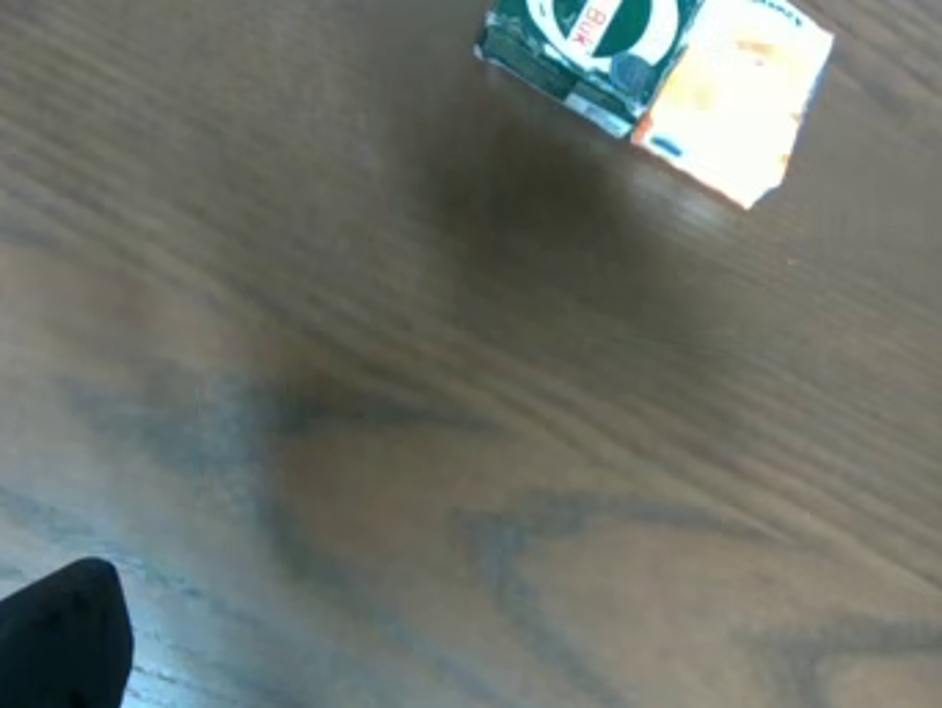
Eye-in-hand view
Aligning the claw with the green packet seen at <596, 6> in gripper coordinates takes 16 mm right and 27 mm up.
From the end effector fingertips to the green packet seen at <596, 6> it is 251 mm.
